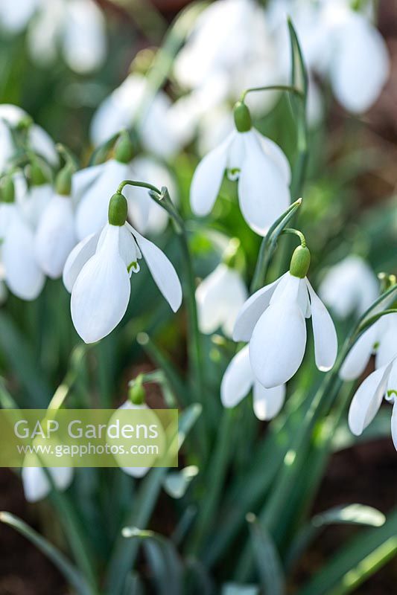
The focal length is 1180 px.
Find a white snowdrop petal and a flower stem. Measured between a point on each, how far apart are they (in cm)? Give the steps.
White snowdrop petal: pixel (100, 291), depth ≈ 25.6 cm
Flower stem: pixel (188, 284), depth ≈ 30.2 cm
Difference across the image ≈ 1.9 cm
Depth difference = 30.2 − 25.6 = 4.6 cm
Total distance = √(difference across the image² + depth difference²) = √(1.9² + 4.6²) = 5.0 cm
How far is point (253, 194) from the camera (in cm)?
29.1
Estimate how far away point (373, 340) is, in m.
0.288
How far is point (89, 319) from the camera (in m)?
0.257
